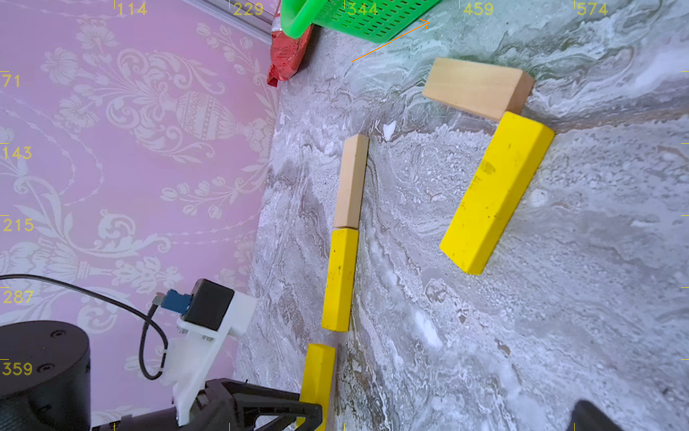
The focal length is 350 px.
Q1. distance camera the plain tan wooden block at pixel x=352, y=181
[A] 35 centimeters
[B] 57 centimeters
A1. [A]

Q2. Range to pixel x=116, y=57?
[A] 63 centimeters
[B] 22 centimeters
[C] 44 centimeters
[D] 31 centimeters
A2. [A]

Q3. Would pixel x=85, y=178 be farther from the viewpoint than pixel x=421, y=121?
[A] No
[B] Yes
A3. [B]

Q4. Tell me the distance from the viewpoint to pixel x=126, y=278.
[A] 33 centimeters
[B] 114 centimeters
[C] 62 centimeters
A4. [C]

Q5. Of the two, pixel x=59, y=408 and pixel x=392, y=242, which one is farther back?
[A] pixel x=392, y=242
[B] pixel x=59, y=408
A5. [A]

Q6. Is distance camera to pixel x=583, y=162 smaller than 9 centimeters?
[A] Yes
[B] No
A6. [B]

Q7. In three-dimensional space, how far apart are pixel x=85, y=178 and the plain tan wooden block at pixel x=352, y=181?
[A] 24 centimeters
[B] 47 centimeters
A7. [B]

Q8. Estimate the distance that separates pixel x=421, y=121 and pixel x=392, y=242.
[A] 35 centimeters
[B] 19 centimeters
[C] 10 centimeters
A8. [C]

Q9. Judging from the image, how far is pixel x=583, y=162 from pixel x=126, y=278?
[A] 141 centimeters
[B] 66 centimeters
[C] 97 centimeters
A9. [B]

